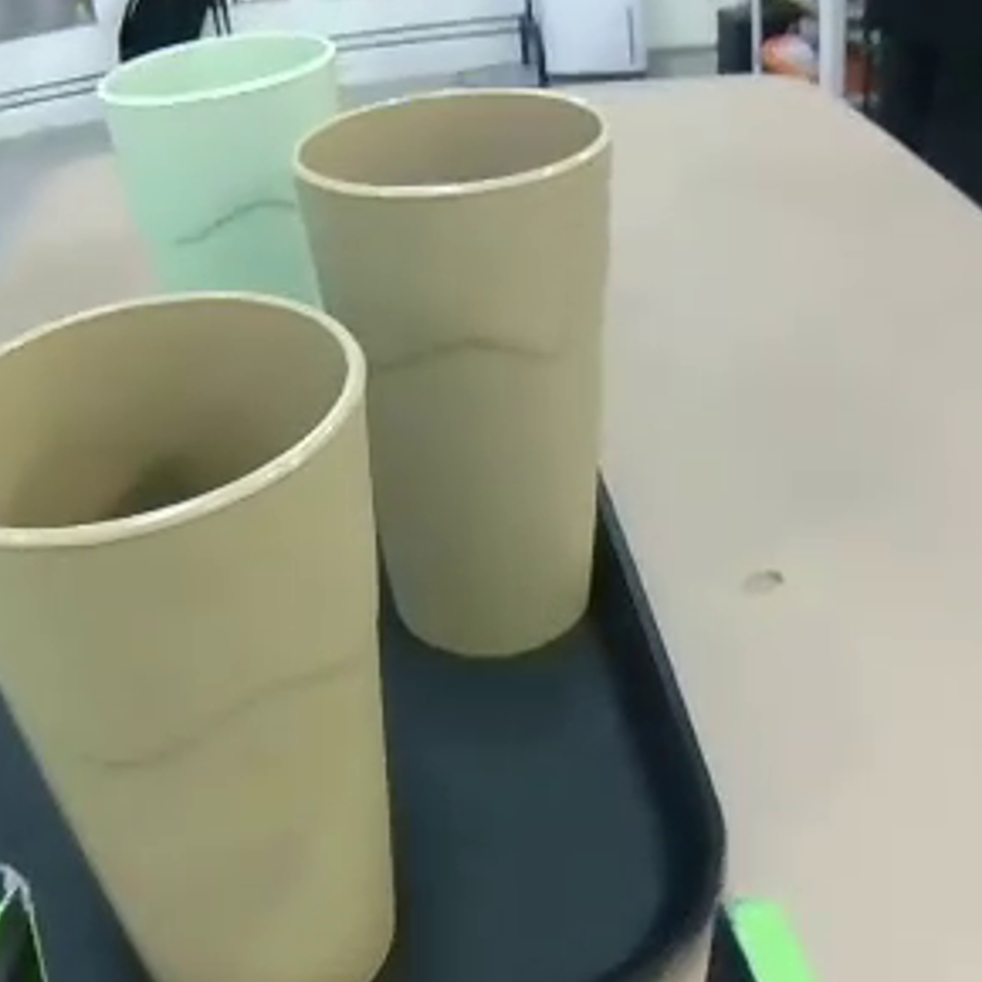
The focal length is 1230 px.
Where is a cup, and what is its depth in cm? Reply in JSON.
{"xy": [458, 204], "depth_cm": 27.8}
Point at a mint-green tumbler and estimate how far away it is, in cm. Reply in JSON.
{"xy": [208, 116], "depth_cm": 38.1}
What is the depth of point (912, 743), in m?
0.334
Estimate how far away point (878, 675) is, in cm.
35.8
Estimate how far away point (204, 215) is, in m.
0.406
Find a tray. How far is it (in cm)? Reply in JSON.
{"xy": [557, 804], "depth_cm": 32.9}
